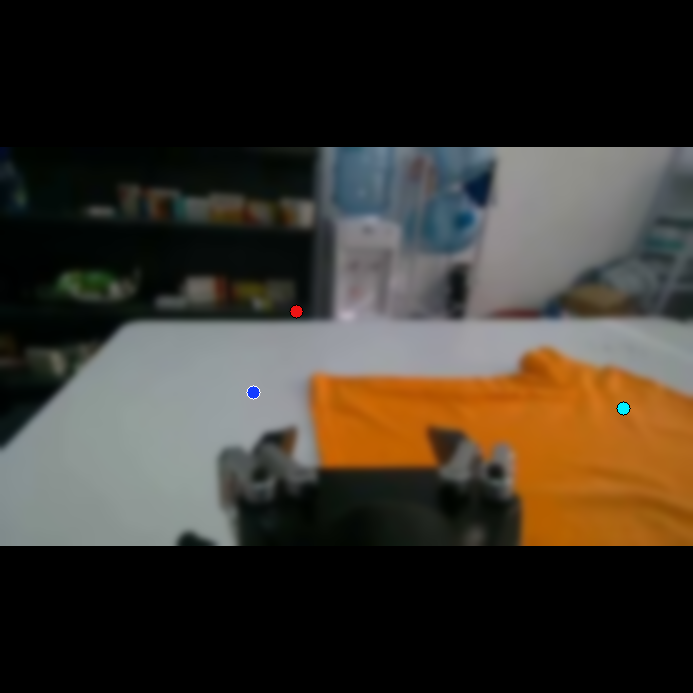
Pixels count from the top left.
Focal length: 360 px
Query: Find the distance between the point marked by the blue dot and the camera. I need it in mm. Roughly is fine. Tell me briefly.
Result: About 447 millimetres.
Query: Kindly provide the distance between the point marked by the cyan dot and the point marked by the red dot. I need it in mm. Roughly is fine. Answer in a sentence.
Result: The distance is about 1431 millimetres.
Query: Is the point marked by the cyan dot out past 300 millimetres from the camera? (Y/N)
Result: Y
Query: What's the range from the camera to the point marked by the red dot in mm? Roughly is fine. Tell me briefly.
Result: Depth: 1728 millimetres.
